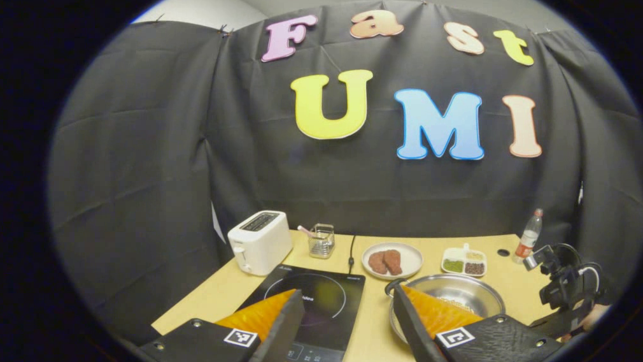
From the viewpoint of this photo, the point at (x=284, y=206) is 96 cm away.
The straight-line distance between the point at (x=368, y=146) and the point at (x=286, y=202) is 47 cm.
Measured in 3D, the distance from the point at (x=303, y=146) to the point at (x=233, y=125) is 42 cm.
